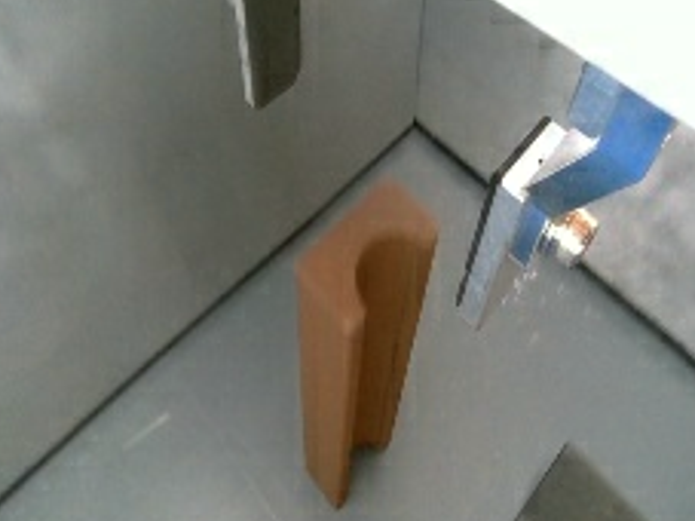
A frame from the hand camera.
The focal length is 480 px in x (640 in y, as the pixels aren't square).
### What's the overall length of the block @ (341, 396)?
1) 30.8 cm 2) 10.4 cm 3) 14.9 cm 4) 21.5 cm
3

